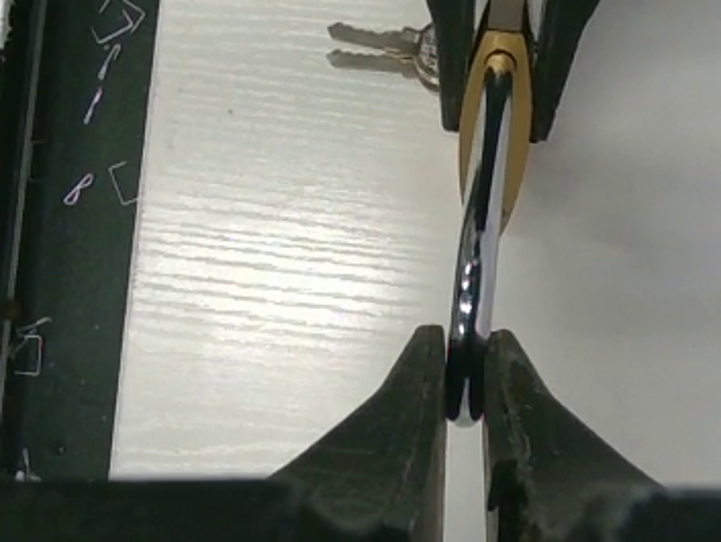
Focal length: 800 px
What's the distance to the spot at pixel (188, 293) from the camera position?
9.9 inches
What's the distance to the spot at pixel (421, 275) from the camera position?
9.6 inches
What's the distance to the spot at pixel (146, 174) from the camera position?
9.9 inches
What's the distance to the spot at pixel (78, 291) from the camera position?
10.7 inches
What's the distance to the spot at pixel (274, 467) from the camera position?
9.8 inches
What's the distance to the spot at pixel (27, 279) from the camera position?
10.8 inches
